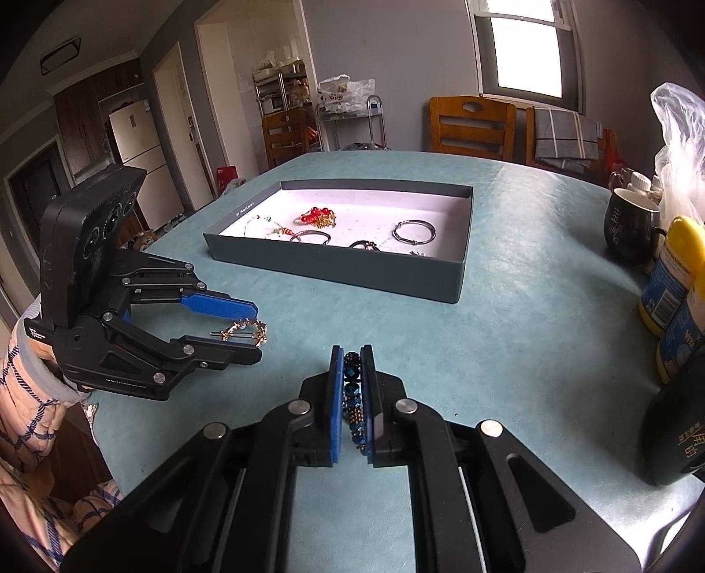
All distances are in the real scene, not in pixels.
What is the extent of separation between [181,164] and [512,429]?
3.666 metres

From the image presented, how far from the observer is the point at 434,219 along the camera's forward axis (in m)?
0.315

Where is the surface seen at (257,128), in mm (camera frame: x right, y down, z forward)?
(-911, -1587, 2233)

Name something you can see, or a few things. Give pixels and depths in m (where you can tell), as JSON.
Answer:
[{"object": "dark blue beaded bracelet", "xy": [352, 389]}, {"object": "clip", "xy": [247, 331], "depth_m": 0.202}]

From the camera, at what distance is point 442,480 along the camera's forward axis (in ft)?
0.159

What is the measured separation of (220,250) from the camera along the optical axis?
0.299 m

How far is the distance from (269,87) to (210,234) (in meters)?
2.606

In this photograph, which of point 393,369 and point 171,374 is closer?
point 171,374

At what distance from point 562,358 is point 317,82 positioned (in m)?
1.722

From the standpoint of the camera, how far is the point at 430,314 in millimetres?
204

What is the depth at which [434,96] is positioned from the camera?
1036 mm

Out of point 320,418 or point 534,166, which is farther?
point 534,166

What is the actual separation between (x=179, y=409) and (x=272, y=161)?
1.914 meters

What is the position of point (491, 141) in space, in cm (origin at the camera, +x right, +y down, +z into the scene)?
(64.2, -66.6, 96.7)

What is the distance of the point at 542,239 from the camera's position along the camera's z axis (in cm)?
25.9

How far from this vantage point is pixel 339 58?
3.579 feet

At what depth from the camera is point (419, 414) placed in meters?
0.074
